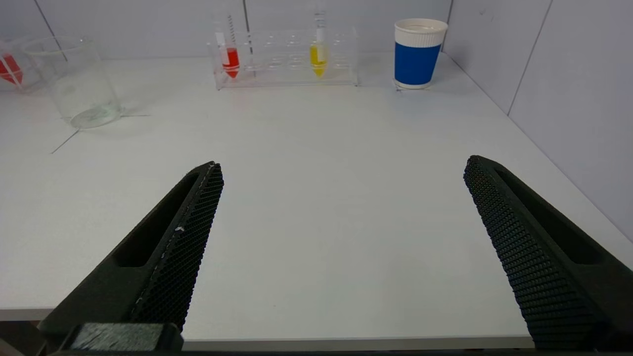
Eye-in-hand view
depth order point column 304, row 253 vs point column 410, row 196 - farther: Point column 410, row 196
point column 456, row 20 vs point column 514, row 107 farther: Point column 456, row 20
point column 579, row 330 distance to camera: 6.8 centimeters
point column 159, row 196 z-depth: 32.4 centimeters
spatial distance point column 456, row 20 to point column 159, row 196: 59.0 centimeters
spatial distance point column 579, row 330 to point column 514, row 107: 43.4 centimeters
